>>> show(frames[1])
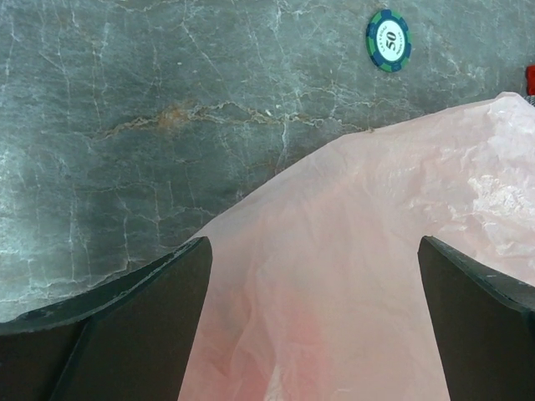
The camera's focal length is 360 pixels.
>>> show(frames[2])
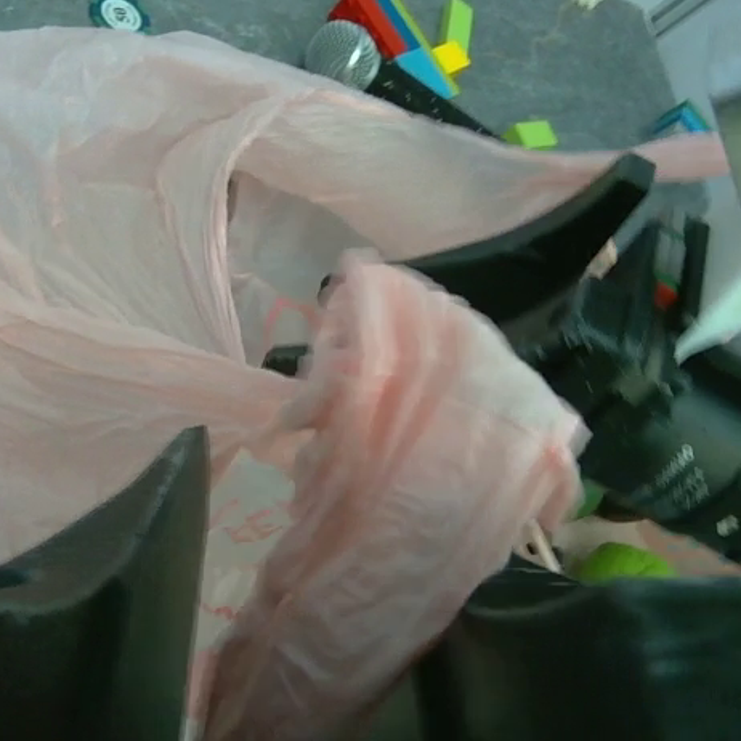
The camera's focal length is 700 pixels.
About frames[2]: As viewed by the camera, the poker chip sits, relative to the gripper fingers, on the left.
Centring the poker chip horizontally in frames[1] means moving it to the left.
